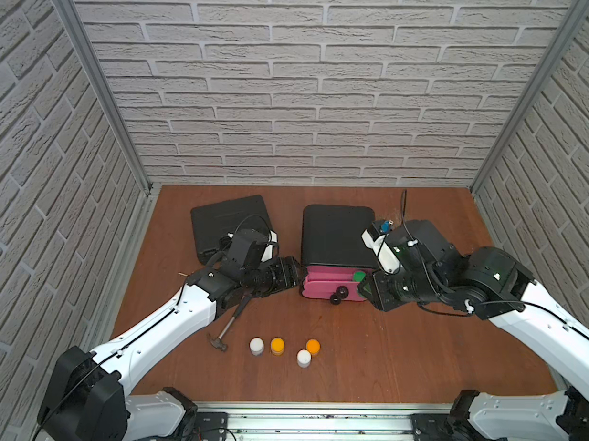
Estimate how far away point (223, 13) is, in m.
0.83
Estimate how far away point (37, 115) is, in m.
0.74
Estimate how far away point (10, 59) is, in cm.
65.8
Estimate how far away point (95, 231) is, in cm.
96.0
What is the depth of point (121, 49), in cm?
89.8
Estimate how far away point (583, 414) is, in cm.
45.6
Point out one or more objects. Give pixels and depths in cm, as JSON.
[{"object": "orange paint can", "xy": [312, 345], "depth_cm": 85.3}, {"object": "yellow paint can", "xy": [277, 346], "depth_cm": 84.9}, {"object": "hammer with black handle", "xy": [218, 343], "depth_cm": 87.2}]
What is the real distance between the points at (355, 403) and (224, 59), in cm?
91.7
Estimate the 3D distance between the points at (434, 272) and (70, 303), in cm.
84.8
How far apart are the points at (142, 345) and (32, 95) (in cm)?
60.5
